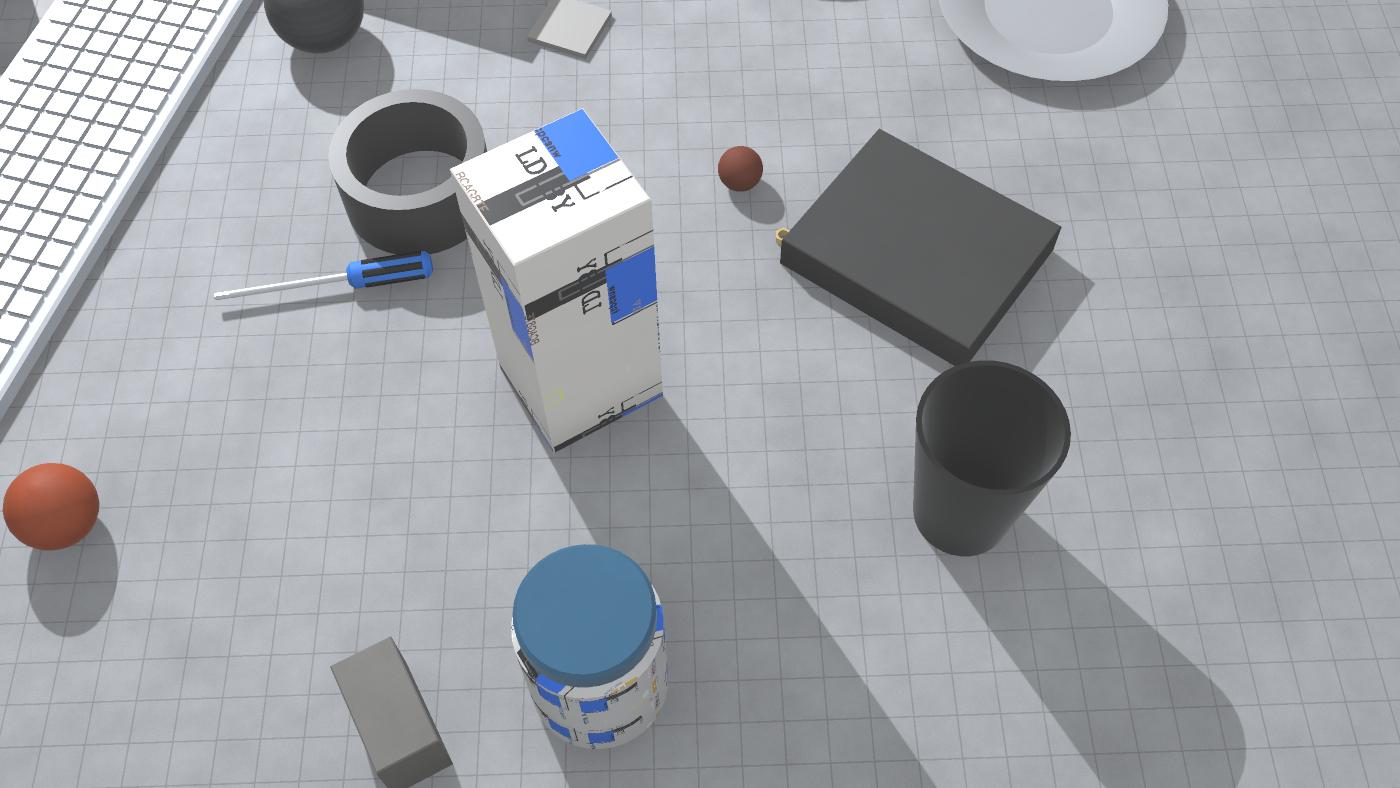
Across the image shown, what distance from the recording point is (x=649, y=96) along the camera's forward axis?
0.95 m

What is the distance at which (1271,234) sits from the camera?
0.89 metres

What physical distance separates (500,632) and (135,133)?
1.421ft

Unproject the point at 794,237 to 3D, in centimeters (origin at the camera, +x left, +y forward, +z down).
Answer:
(-5.9, 85.4, -9.7)

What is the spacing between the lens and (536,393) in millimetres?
761

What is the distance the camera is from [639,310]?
73.7 centimetres

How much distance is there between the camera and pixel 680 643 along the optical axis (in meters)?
0.75

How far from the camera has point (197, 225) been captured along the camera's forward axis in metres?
0.90

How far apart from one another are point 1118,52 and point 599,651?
583 mm

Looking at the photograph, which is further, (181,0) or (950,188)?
(181,0)

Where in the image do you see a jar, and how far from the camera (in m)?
[591, 645], 0.633 m

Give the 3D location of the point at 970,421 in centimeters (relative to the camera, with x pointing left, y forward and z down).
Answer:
(-14.9, 75.8, 1.5)

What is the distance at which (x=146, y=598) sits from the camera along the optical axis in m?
0.77

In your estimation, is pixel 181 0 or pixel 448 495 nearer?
pixel 448 495

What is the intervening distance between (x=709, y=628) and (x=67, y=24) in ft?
2.07

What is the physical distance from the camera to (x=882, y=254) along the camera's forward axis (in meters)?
0.85

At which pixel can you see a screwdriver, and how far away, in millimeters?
[356, 274], 855 millimeters

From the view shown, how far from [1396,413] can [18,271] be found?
33.32 inches
